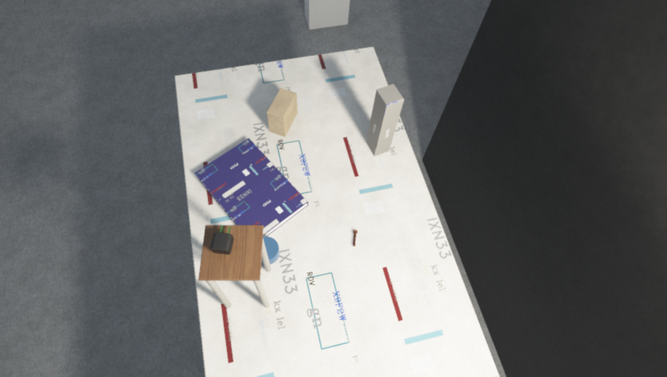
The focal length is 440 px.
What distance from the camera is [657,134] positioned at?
0.789 meters

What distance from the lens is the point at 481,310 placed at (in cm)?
165.6

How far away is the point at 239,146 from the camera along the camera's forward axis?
1050 mm

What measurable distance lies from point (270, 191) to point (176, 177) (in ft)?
3.349

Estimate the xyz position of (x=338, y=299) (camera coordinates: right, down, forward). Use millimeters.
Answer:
(11, 231, 909)

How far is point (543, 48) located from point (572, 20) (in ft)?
0.354

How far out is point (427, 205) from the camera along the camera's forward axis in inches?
40.16

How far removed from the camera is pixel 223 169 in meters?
1.019

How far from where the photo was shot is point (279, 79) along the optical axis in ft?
3.852

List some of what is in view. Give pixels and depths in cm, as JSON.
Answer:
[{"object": "box", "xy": [282, 112], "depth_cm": 102.4}, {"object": "plug", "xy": [222, 242], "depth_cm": 69.6}, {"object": "book", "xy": [251, 188], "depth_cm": 99.9}]

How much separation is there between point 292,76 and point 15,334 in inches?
53.57

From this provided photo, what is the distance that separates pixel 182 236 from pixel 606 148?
4.817 feet

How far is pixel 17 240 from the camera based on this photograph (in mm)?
1710

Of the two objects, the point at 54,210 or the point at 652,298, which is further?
the point at 54,210

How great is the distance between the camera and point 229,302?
871mm

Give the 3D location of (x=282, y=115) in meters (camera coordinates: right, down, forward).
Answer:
(-0.118, -0.170, 1.020)

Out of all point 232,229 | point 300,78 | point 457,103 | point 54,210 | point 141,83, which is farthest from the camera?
point 141,83
